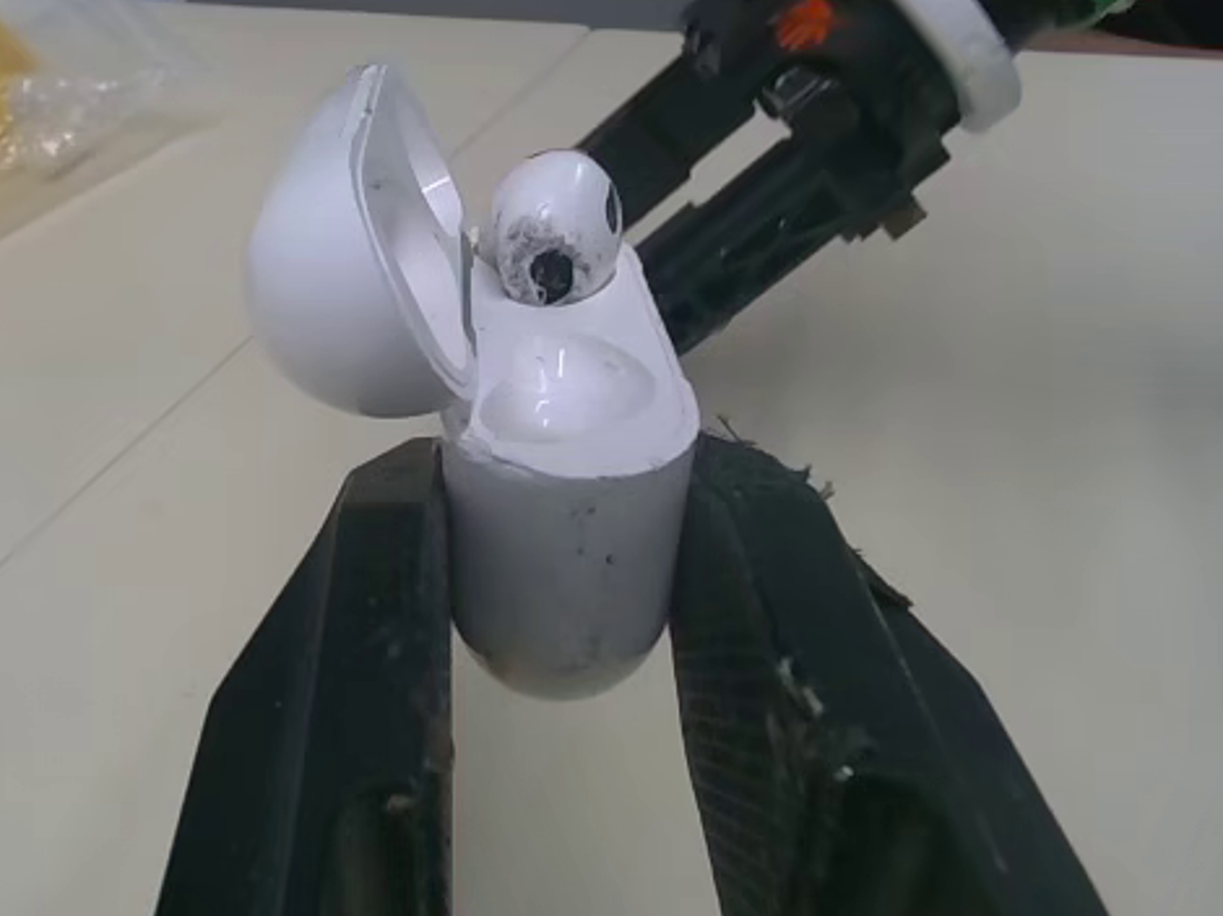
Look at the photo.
Q: The lid lands on which side, left or right, if the image is flipped side-to-side?
A: right
Q: Suppose a detector swapped the horizontal pixel positions of the white earbud located at column 555, row 235 and the lid, with x growing rightward. Would the x-value it gives the white earbud located at column 555, row 235 be too small or too large?
A: too small
